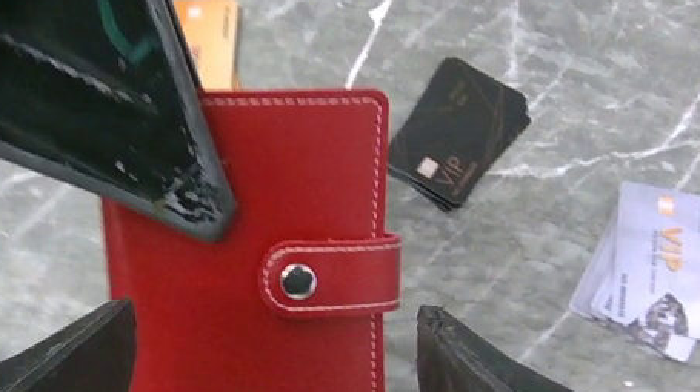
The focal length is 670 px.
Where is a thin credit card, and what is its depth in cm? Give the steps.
Pixel: (468, 122)
Edge pixels: (415, 107), (495, 160)
Size in the image = √((495 - 415)² + (160 - 107)²) = 96 px
Real size ≈ 5.8 cm
Depth = focal length × real size / size in the image = 670 × 5.8 / 96 = 40.5 cm
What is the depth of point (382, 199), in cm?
19.0
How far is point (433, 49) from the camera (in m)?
0.430
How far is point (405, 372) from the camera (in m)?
0.368
